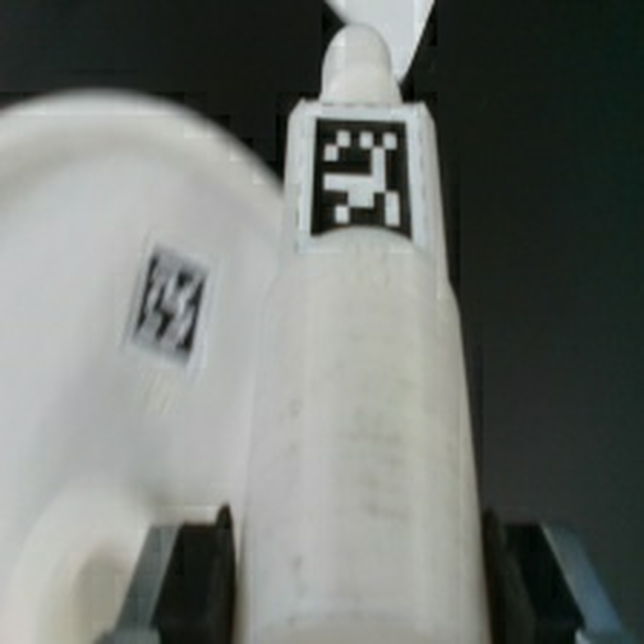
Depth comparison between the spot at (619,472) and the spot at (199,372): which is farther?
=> the spot at (619,472)
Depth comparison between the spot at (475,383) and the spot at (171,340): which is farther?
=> the spot at (475,383)
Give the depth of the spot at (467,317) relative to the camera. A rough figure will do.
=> 0.20 m
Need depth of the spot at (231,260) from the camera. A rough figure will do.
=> 0.18 m
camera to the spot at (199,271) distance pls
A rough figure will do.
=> 0.17 m
